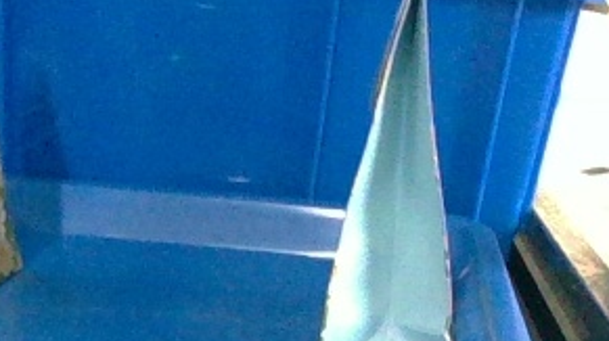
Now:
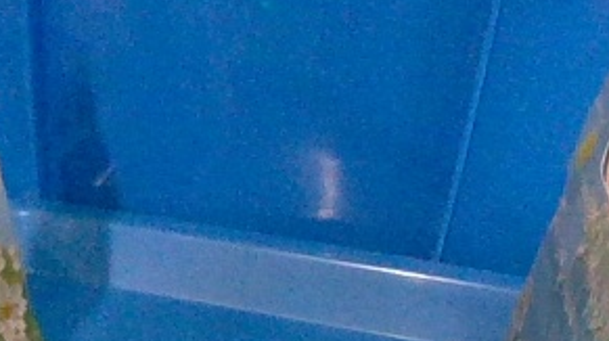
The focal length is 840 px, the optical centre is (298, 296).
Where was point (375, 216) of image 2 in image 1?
[262, 173]
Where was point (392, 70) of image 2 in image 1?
[267, 56]
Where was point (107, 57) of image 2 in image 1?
[62, 56]
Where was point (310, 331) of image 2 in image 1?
[217, 254]
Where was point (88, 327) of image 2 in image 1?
[47, 252]
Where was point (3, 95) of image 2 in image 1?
out of view
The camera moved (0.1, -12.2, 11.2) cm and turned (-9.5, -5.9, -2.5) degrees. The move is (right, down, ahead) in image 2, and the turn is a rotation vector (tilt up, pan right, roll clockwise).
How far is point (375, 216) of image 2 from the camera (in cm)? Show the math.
Match in image 1: (262, 173)
Lens distortion: small
Corrected for the turn = (262, 173) rotated by (9.5, 5.9, 2.5) degrees = (358, 26)
Shift in y = 26 - 216 = -190 px
Pixels from centre = 26 - 296 = -270 px
Depth = (focal length × move down - pixels from centre × move ahead) / shift = (840 × (-12.2) - (-270) × 11.2) / (-190) = (-10248 - (-3024)) / (-190) = -7224 / (-190) = 38.0 cm
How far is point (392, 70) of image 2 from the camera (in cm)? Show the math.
Match in image 1: (267, 56)
Lens distortion: small
Corrected for the turn = (267, 56) rotated by (9.5, 5.9, 2.5) degrees = (369, -104)
Shift in y = -104 - 70 = -174 px
Pixels from centre = -104 - 296 = -400 px
Depth = (focal length × move down - pixels from centre × move ahead) / shift = (840 × (-12.2) - (-400) × 11.2) / (-174) = (-10248 - (-4480)) / (-174) = -5768 / (-174) = 33.1 cm
